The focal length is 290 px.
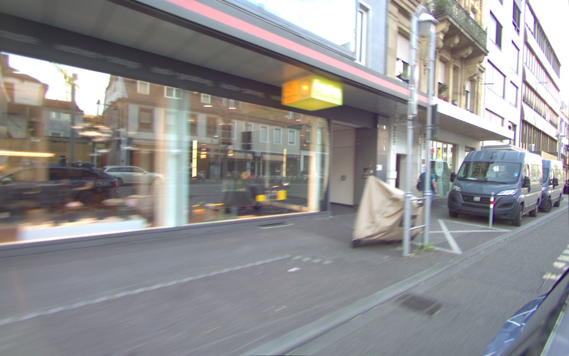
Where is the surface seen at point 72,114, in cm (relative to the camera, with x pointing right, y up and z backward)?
(-707, 198, -998)

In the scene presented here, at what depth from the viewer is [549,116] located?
34892 millimetres

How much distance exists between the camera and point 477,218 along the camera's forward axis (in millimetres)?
10131

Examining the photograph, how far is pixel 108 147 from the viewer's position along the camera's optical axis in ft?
17.2

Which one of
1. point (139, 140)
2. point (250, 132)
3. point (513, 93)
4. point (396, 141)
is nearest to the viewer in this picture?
point (139, 140)

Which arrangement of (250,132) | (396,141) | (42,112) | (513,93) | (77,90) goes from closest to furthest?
(77,90), (42,112), (396,141), (250,132), (513,93)

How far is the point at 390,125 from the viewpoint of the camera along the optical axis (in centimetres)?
1137

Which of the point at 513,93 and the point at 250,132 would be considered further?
the point at 513,93

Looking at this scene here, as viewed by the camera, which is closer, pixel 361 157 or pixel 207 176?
pixel 361 157

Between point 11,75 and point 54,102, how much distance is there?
2.64m

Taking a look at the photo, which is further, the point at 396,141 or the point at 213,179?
the point at 396,141

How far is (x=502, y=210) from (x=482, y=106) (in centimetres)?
1225

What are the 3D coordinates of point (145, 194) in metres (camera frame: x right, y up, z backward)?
(-3.06, -0.42, -6.65)

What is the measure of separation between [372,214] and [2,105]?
10.7m

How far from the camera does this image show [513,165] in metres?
10.4

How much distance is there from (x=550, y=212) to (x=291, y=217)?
39.6 feet

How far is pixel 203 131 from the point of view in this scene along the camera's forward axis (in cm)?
1242

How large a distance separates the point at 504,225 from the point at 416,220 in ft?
17.0

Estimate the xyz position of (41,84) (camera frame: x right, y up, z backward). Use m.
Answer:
(-5.10, 1.85, -6.26)

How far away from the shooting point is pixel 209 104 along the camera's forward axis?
7.04 metres

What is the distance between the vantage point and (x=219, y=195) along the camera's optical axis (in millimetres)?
9691

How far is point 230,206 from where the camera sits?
10257 mm

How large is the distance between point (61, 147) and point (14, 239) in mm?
25858
